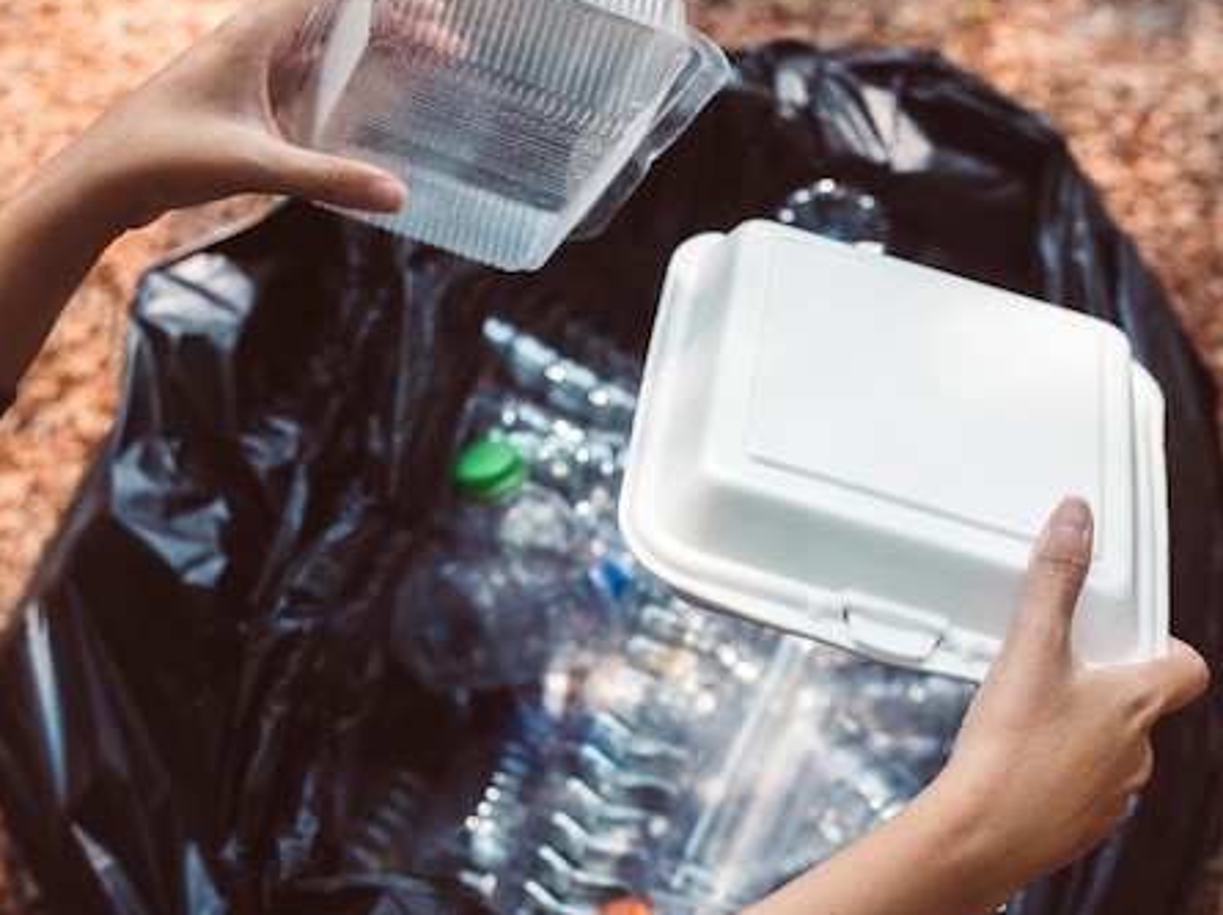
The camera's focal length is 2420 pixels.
Weighing pixel (x=276, y=325) against the white foam food container at (x=889, y=452) for camera distance, the nearer is the white foam food container at (x=889, y=452).
The 3D distance between the black garbage bag at (x=328, y=757) and the white foam food container at (x=889, y=452) comes to 28.7 cm.
From the viewpoint of this photo, the black garbage bag at (x=328, y=757) is 101.6 cm away.
The camera sees pixel (x=545, y=883) at a depth of 107.2 cm.
The scene depth at pixel (x=638, y=707) is 110.7 cm.
